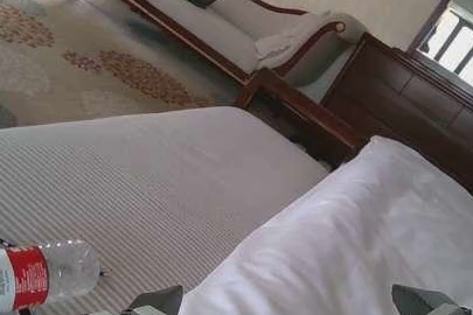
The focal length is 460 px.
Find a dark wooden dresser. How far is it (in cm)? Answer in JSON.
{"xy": [384, 92], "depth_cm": 293.0}
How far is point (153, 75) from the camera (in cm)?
275.0
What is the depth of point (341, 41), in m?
2.97
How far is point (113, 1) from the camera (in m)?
3.70
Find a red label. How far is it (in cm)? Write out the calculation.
Position in the image: (26, 259)
Endpoints: (25, 247), (32, 305)
Size in pixels = √((32 − 25)² + (305 − 247)²) = 58 px
Actual size ≈ 5.8 cm
Depth = focal length × actual size / size in pixels = 460 × 5.8 / 58 = 46.0 cm
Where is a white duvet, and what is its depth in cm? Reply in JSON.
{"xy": [387, 221], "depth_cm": 85.5}
